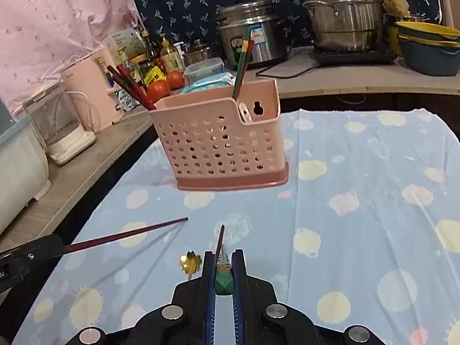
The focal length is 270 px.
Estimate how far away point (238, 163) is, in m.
0.385
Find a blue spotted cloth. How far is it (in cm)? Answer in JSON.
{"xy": [385, 232], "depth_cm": 27.1}
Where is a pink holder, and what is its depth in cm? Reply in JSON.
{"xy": [214, 151], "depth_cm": 38.0}
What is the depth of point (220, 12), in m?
0.832
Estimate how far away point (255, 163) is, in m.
0.383
